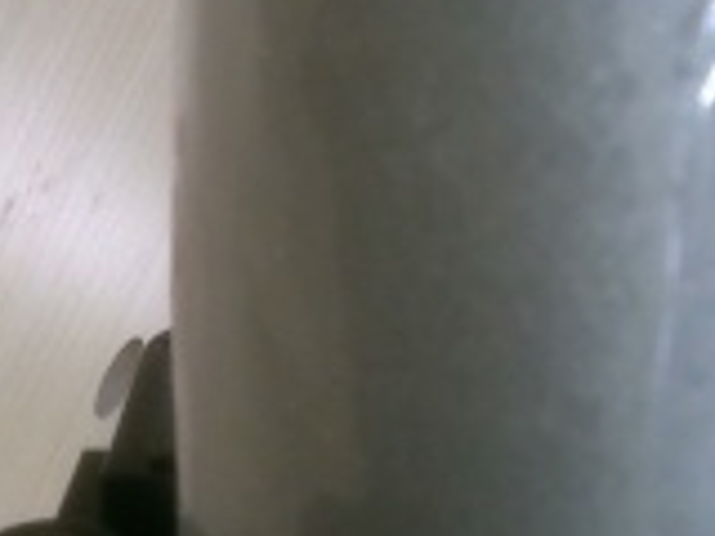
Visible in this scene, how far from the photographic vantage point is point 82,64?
0.359 meters

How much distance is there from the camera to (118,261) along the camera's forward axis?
46.4 centimetres

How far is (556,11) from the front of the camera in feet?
0.182

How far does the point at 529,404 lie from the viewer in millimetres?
58

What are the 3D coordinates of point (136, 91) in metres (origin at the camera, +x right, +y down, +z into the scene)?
(-0.094, -0.074, 0.409)

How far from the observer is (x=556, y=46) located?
56 mm

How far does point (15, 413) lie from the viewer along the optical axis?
0.423 meters

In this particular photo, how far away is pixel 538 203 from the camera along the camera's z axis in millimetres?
57

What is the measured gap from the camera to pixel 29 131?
1.117 ft

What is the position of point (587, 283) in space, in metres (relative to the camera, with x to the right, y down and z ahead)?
(0.013, 0.001, 0.057)

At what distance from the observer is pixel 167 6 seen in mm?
403
